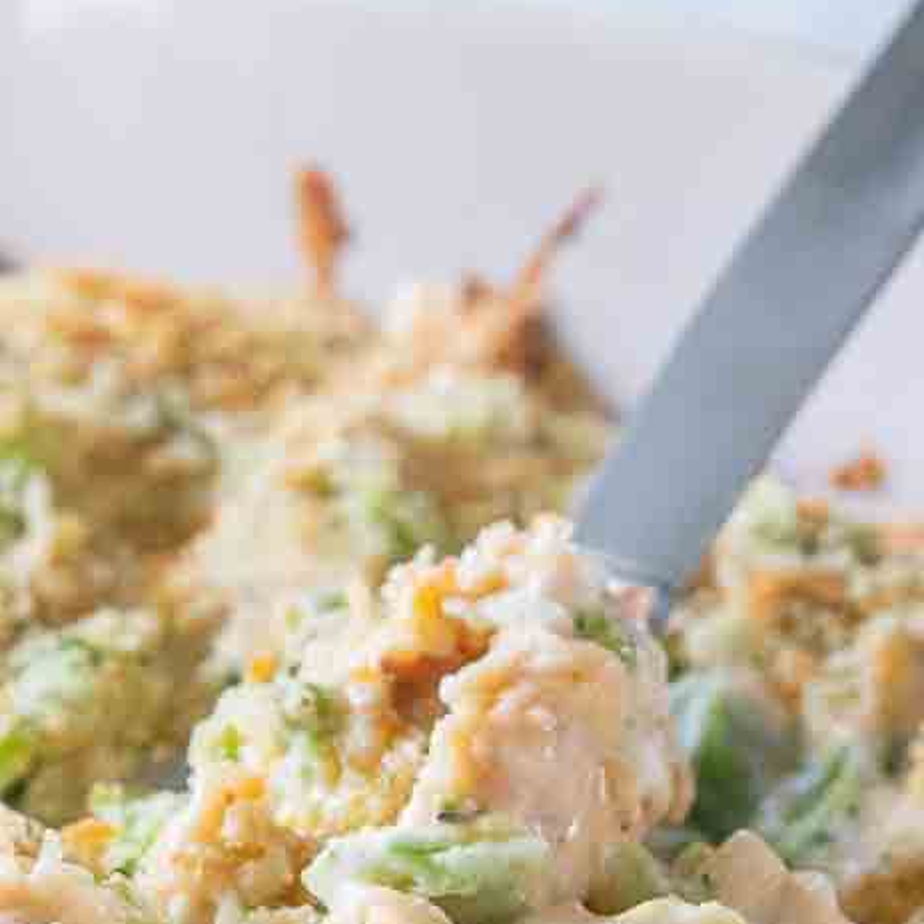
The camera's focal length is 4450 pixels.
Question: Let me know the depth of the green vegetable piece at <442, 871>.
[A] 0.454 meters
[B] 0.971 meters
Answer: [A]

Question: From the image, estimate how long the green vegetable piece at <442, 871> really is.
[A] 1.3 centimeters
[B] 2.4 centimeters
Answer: [B]

